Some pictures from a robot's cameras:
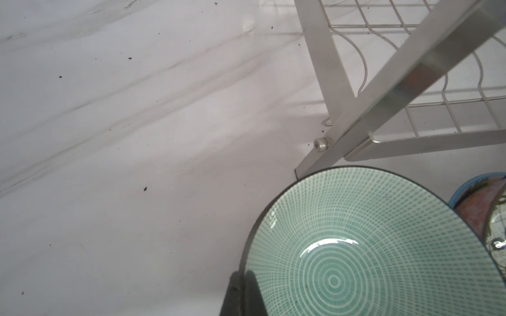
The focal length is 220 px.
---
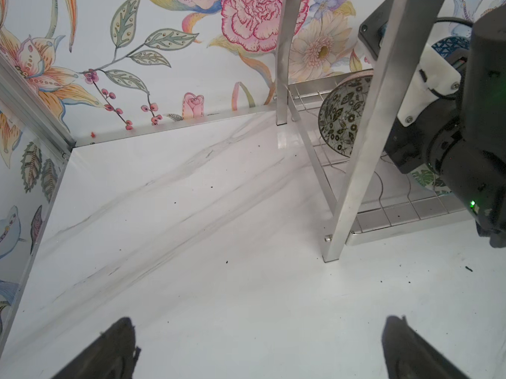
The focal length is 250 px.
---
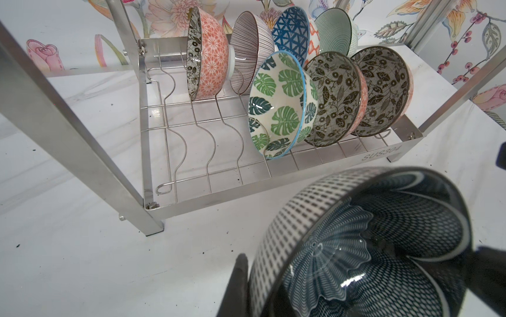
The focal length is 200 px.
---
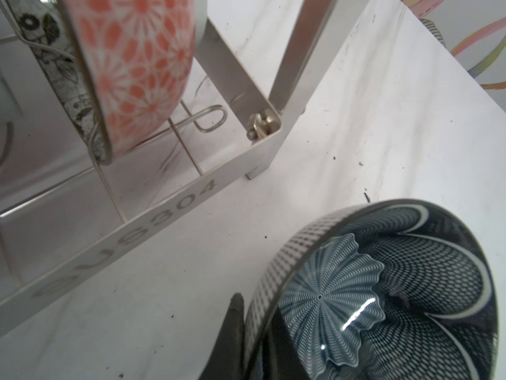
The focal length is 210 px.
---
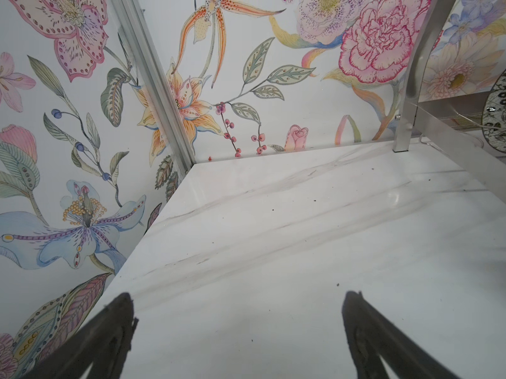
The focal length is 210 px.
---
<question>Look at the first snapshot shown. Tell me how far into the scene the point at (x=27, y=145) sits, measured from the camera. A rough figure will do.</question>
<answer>17 centimetres</answer>
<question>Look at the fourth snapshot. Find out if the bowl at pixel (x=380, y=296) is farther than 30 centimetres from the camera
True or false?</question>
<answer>false</answer>
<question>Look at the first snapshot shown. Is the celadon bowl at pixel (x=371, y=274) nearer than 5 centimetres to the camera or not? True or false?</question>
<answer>false</answer>
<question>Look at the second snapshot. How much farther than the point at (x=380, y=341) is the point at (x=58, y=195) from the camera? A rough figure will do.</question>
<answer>16 centimetres</answer>
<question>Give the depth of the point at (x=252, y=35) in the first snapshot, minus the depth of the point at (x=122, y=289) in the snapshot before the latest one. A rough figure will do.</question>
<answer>12 centimetres</answer>
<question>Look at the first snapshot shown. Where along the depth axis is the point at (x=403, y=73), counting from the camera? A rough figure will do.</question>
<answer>8 centimetres</answer>
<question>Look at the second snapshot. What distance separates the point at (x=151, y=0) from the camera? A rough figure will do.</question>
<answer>40 centimetres</answer>
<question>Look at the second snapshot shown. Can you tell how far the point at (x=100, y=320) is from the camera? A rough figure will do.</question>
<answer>32 centimetres</answer>
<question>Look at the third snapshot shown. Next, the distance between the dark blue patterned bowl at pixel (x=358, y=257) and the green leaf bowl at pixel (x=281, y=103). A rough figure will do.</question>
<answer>22 centimetres</answer>
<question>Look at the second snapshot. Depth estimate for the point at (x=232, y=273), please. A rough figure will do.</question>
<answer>34 centimetres</answer>
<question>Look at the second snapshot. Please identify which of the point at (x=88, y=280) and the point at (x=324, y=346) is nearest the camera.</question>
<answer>the point at (x=324, y=346)</answer>
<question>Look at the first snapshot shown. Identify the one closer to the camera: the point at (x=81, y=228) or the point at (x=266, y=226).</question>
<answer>the point at (x=266, y=226)</answer>
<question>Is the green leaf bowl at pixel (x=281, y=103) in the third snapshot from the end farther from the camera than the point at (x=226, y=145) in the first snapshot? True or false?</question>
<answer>true</answer>
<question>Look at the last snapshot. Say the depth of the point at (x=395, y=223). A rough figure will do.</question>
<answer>26 centimetres</answer>
